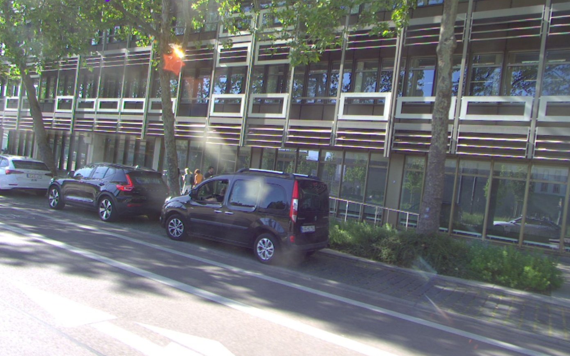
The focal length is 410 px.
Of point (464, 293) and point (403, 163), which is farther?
point (403, 163)

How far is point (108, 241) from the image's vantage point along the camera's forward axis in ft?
29.0

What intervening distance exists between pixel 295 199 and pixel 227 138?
44.7 feet

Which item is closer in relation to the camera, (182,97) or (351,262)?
(351,262)

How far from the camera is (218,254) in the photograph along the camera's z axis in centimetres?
888

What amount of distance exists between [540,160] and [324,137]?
8.83 metres

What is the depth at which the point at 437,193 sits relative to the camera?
9.56 metres

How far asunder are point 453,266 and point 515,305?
71.1 inches

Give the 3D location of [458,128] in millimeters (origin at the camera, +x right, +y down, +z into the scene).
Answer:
(6436, -1772, 14779)

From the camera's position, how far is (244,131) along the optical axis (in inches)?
793

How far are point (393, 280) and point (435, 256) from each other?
157cm

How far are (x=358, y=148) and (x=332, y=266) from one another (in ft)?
29.0

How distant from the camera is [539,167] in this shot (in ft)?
48.1

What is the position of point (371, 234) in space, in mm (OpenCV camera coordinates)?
(2273, 1440, 10505)

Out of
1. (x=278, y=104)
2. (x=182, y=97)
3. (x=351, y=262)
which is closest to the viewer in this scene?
(x=351, y=262)

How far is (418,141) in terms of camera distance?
16522 mm

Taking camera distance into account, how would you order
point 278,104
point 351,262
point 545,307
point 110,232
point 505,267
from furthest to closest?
point 278,104
point 110,232
point 351,262
point 505,267
point 545,307

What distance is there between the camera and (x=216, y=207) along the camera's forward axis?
911cm

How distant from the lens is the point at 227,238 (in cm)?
883

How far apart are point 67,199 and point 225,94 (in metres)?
10.5

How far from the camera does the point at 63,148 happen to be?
1452 inches

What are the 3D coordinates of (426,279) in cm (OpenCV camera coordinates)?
(302, 207, 844)

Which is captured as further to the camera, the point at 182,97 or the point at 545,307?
the point at 182,97
